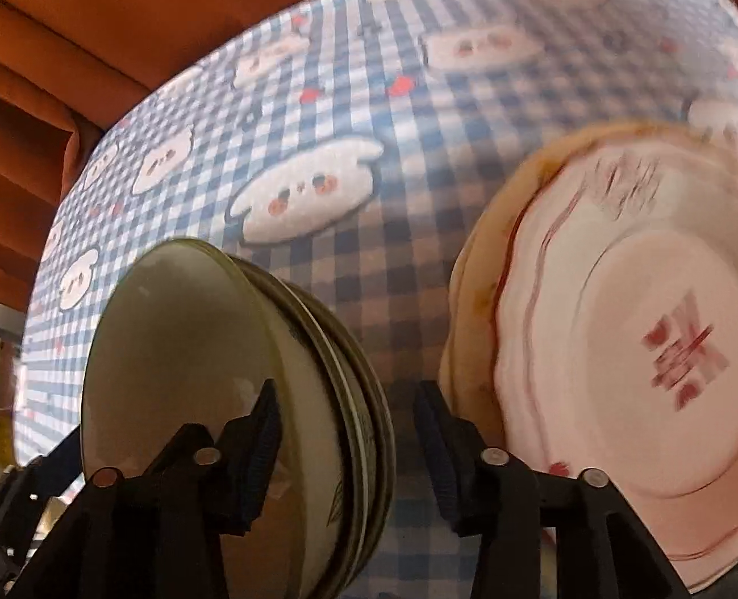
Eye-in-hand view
> If I'm looking through this camera, how far away is the point at 442,36 (centimetres)? Digits only.
23.1
> What's the distance from my viewpoint to the point at 478,74 (centimetres)? Digits only.
20.5
> Estimate how far from the lens the point at 593,74 is. Answer in centimetres. Digits only.
17.5
> Range to the point at 415,462 (centimetres)? Digits only.
14.8
> What is the distance between the camera and the point at 319,344 (centimetres)? Digits only.
9.7
> Depth to the point at 79,122, please. Answer in centimetres. Digits only.
38.4
> How much distance lies between the point at 79,122 and the point at 478,74, point to point (centimetres)? Digits only.
61.4
